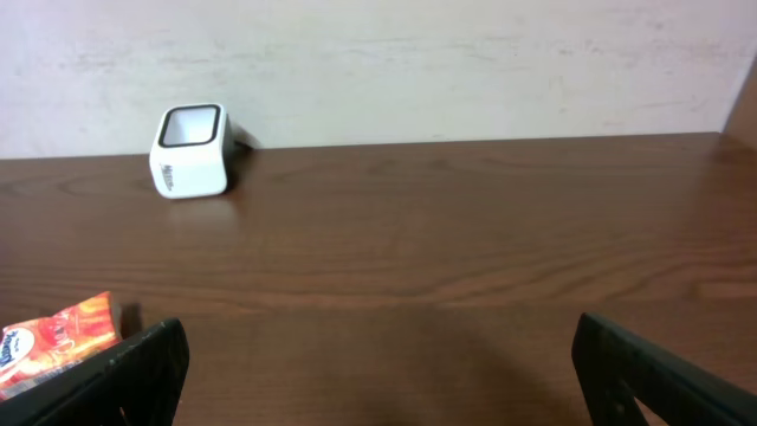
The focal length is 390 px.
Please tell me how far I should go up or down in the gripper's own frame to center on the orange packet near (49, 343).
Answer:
down by 12.5 centimeters
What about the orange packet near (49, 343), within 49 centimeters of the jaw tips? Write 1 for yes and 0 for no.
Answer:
1
